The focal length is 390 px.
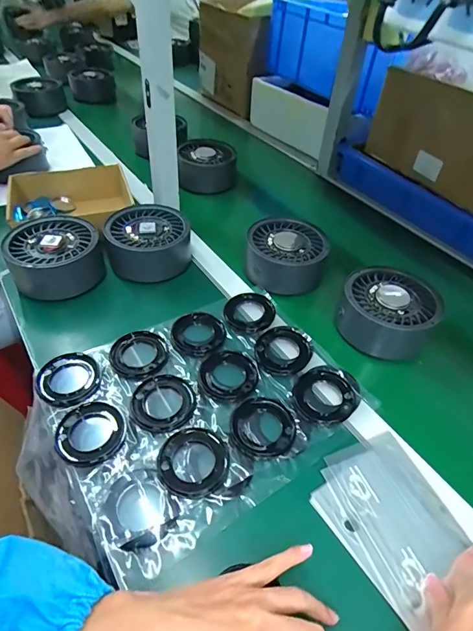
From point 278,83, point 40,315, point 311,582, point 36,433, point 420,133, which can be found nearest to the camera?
point 311,582

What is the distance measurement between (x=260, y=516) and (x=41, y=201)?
2.256ft

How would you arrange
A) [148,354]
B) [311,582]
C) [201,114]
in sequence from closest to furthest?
[311,582]
[148,354]
[201,114]

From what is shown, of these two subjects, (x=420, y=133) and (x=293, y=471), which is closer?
(x=293, y=471)

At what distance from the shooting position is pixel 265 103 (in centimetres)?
117.4

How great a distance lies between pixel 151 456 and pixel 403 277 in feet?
1.474

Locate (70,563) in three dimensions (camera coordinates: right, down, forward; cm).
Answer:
(-13.9, 20.9, 33.0)

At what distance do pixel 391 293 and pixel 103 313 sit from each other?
1.491 feet

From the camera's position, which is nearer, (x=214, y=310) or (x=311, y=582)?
(x=311, y=582)

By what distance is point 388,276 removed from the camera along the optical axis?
2.000 feet

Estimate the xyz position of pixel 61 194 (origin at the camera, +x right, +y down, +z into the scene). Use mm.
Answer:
(-364, -252, 817)

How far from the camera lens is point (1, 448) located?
0.772 m

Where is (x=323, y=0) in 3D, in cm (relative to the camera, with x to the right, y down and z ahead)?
(24.5, -88.3, 109.9)

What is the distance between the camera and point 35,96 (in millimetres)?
1174

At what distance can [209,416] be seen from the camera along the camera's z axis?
476 mm

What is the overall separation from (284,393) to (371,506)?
16.1 centimetres

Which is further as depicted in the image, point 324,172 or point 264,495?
point 324,172

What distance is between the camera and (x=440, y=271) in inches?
34.57

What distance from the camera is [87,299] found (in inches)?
25.01

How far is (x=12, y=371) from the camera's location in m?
1.016

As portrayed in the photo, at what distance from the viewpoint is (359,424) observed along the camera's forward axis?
47.8 centimetres

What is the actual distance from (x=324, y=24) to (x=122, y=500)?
109.1 cm

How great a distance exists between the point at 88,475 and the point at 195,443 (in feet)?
0.386
